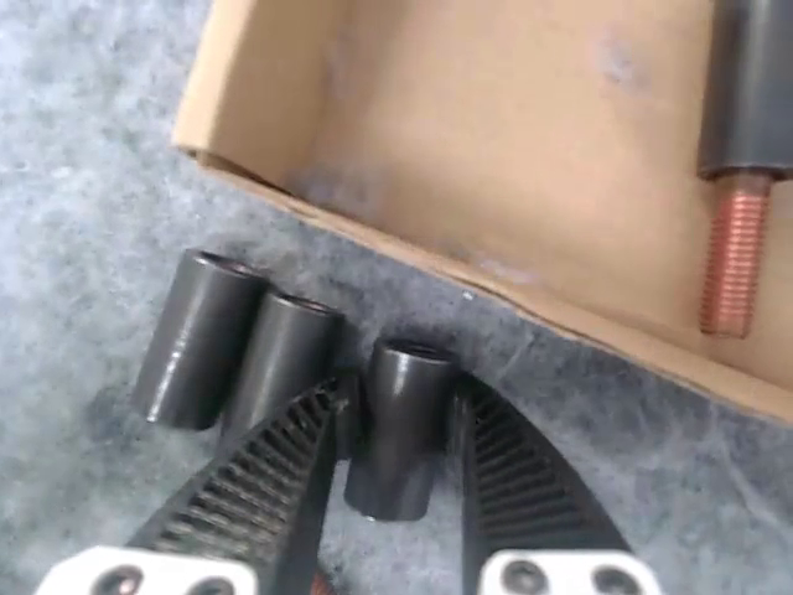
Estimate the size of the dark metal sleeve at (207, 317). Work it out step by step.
Physical size ≈ 3.9 cm
Edges: (169, 425), (228, 259)
Size in pixels = sqrt((228 - 169)^2 + (425 - 259)^2) = 176 px
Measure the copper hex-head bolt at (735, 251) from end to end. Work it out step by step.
Physical size ≈ 3.4 cm
Edges: (725, 336), (746, 171)
Size in pixels = sqrt((746 - 725)^2 + (336 - 171)^2) = 166 px
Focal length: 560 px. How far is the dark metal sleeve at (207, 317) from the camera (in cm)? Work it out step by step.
Distance = focal length * physical size / size in pixels = 560 * 3.9 / 176 = 12.4 cm
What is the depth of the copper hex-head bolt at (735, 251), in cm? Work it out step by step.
Distance = focal length * physical size / size in pixels = 560 * 3.4 / 166 = 11.5 cm
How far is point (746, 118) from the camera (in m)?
0.11
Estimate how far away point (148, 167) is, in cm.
13.7
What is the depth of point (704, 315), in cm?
12.1
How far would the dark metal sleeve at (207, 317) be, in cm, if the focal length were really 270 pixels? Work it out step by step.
Distance = focal length * physical size / size in pixels = 270 * 3.9 / 176 = 6.0 cm
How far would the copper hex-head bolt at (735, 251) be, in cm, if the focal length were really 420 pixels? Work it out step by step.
Distance = focal length * physical size / size in pixels = 420 * 3.4 / 166 = 8.6 cm
